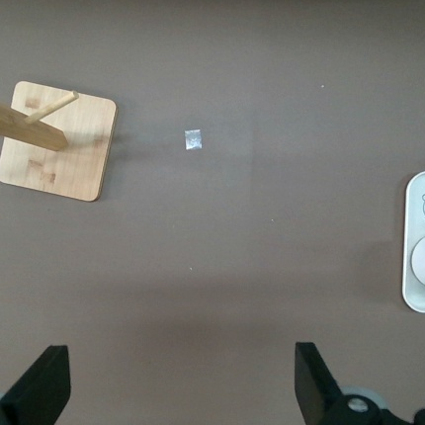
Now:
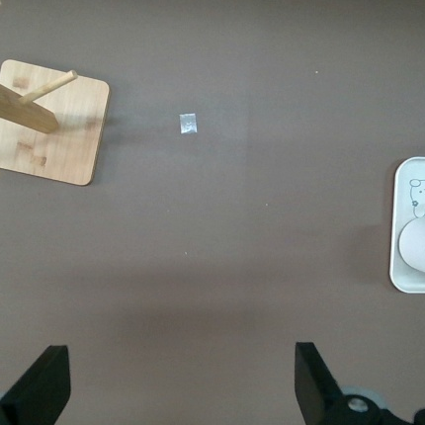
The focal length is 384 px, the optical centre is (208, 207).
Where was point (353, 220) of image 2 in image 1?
[362, 236]
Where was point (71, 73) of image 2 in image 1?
[72, 93]
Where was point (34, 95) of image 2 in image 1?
[38, 115]
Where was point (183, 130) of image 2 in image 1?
[188, 147]
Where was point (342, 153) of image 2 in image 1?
[350, 168]
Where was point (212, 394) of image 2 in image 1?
[218, 413]
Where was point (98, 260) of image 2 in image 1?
[104, 275]
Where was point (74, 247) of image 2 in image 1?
[81, 262]
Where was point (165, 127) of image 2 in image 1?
[171, 143]
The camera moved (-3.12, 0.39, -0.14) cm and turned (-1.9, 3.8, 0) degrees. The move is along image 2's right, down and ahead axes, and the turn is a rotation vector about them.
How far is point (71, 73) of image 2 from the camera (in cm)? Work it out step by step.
In image 1: (72, 93)
Lens distortion: small
Without the rotation = (72, 93) rotated by (1.9, -3.8, 0) degrees = (41, 76)
Shift in x = 41 - 71 = -30 px
Pixels from centre = 41 - 208 = -167 px
Depth = (focal length * move right - pixels from centre * move ahead) / shift = (384 * (-3.12) - (-167) * (-0.14)) / (-30) = (-1198.08 - 23.38) / (-30) = -1221.46 / (-30) = 40.7 cm
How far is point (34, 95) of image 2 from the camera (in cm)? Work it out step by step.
In image 1: (38, 115)
Lens distortion: small
Without the rotation = (38, 115) rotated by (1.9, -3.8, 0) degrees = (5, 98)
Shift in x = 5 - 34 = -29 px
Pixels from centre = 5 - 208 = -203 px
Depth = (focal length * move right - pixels from centre * move ahead) / shift = (384 * (-3.12) - (-203) * (-0.14)) / (-29) = (-1198.08 - 28.42) / (-29) = -1226.5 / (-29) = 42.3 cm
